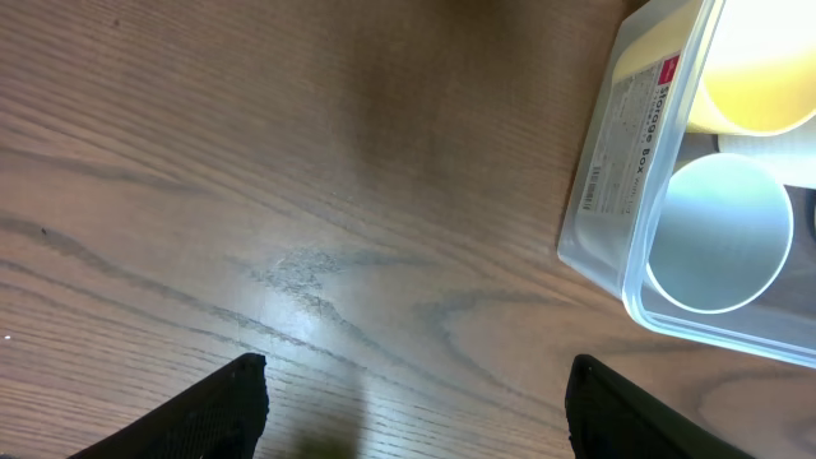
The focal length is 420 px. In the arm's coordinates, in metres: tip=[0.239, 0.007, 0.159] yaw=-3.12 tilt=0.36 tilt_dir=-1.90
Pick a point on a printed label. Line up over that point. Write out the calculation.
Printed label: pixel (626, 128)
Where the gripper would land: (375, 252)
Error right in the image ≈ 0.126 m
Error up in the image ≈ 0.073 m
Image right, in the arm's axes = (cos(yaw), sin(yaw)) = (cos(-3.12), sin(-3.12)) = (-1.000, -0.022)
Image up, in the arm's axes = (-sin(yaw), cos(yaw)) = (0.022, -1.000)
Move = error right × image right + error up × image up = 0.126 × (-1.000, -0.022) + 0.073 × (0.022, -1.000) = (-0.124, -0.076) m
Goal = tip + move = (0.239, 0.007) + (-0.124, -0.076) = (0.115, -0.069) m
Distance to move = √((-0.124)² + (-0.076)²) = 0.145 m
Lined up already (within 0.02 m)? 0.145 ≥ 0.02, so no
